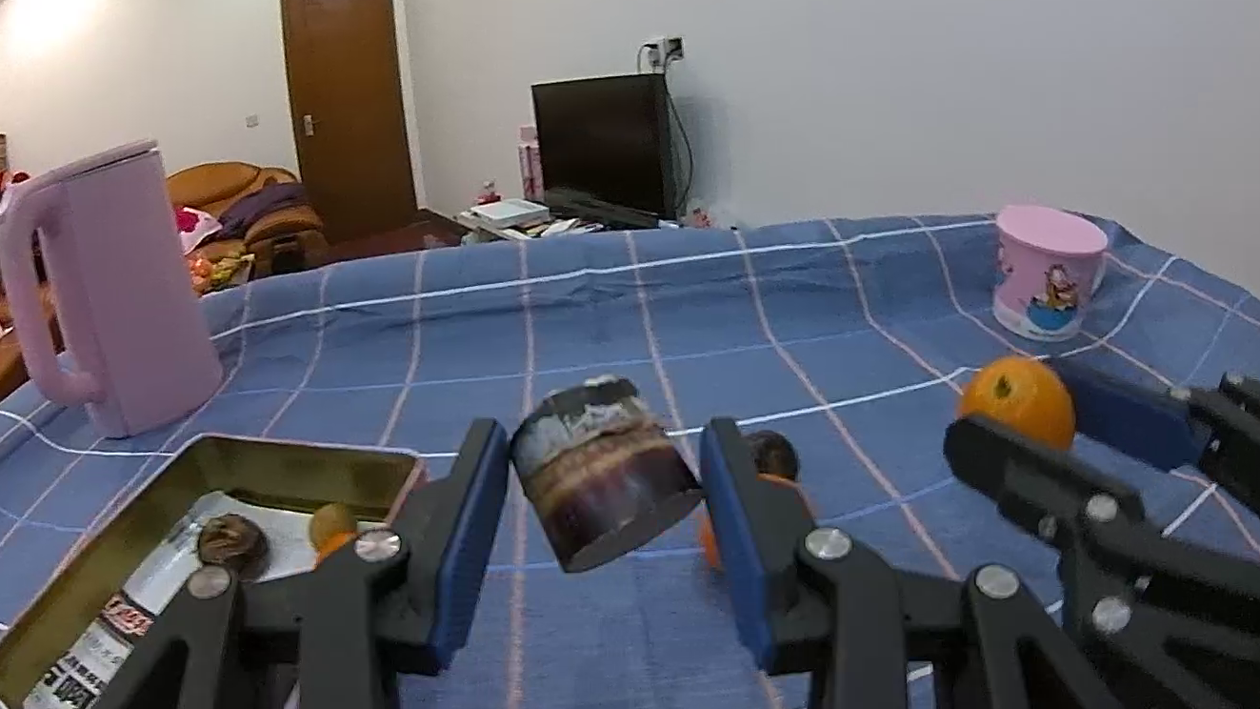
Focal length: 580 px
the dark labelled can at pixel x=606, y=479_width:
3.0 centimeters
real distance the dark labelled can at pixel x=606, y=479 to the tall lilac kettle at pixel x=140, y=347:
42.4 centimeters
